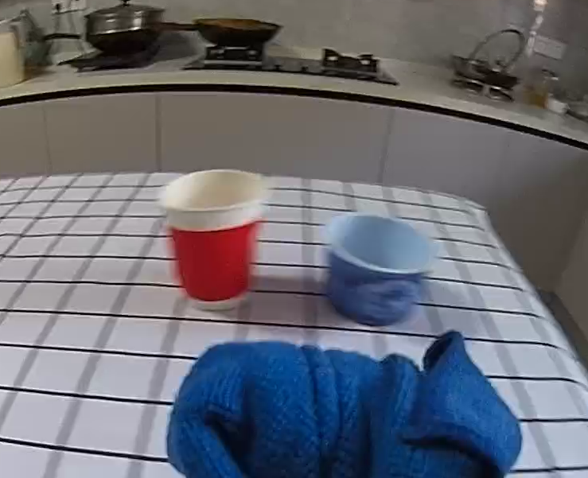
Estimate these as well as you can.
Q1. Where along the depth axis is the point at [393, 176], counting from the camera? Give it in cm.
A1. Approximately 169.0 centimeters.

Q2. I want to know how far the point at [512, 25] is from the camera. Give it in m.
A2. The camera is 1.879 meters from the point at [512, 25].

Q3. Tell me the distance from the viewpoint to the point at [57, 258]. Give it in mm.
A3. About 385 millimeters.

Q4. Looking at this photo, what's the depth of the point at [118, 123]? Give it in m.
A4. About 1.590 meters from the camera.

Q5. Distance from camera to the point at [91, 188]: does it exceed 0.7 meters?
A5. Nope.

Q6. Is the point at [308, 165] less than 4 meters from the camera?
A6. Yep.

